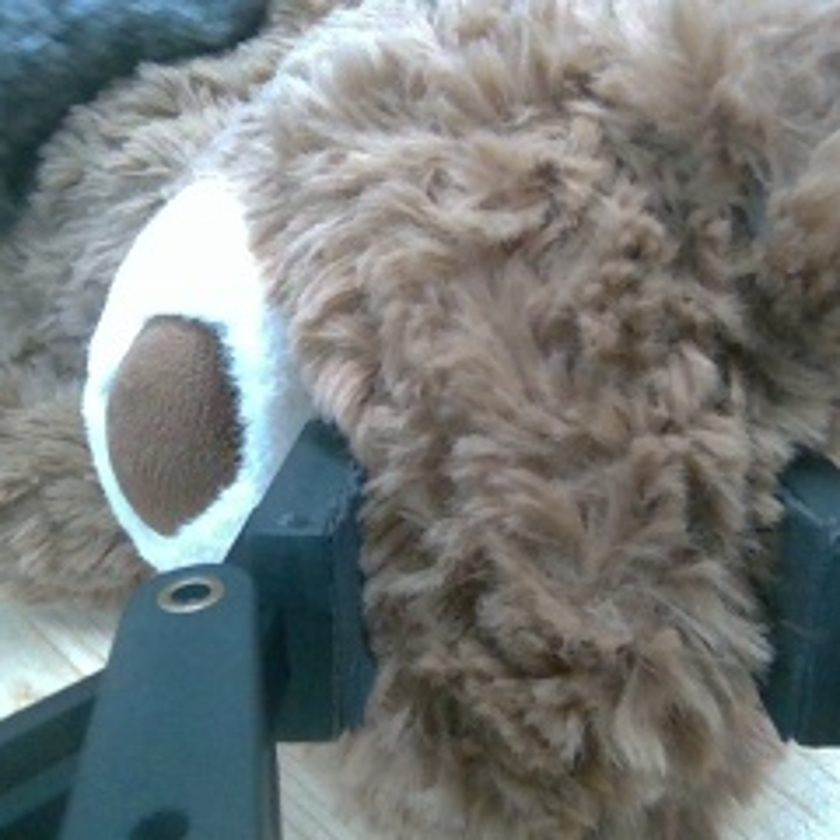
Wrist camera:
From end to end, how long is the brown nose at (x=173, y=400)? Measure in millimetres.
It's about 29 millimetres long.
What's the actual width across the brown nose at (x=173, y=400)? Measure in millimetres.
I'd estimate 17 millimetres.
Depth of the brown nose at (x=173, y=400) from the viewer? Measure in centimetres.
Approximately 9 centimetres.
